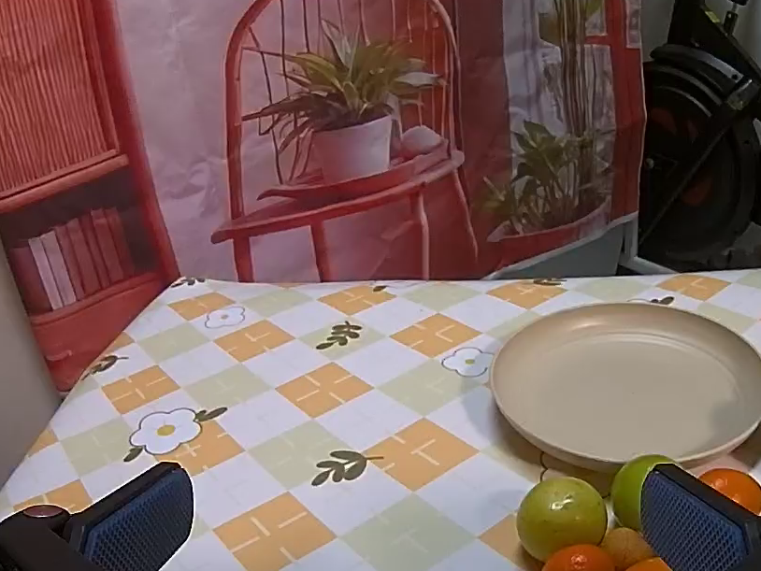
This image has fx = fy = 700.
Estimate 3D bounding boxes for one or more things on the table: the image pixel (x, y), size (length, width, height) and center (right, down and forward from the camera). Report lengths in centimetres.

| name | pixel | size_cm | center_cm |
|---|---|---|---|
| green apple | [557, 513] | [4.7, 3.2, 4.2] | [9.5, 12.9, 34.8] |

